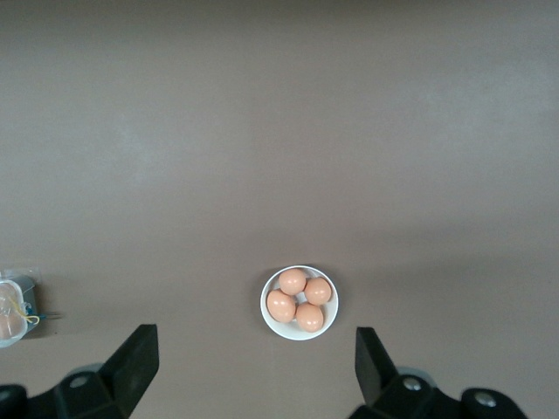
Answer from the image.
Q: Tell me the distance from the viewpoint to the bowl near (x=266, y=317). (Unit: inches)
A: 20.6 in
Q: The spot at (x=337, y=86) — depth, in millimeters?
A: 529 mm
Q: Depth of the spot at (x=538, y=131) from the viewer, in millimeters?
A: 533 mm
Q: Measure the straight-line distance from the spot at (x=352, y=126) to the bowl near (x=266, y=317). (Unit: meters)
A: 0.329 m
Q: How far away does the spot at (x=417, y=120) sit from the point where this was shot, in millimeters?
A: 533 mm
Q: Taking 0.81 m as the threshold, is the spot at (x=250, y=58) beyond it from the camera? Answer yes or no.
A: No
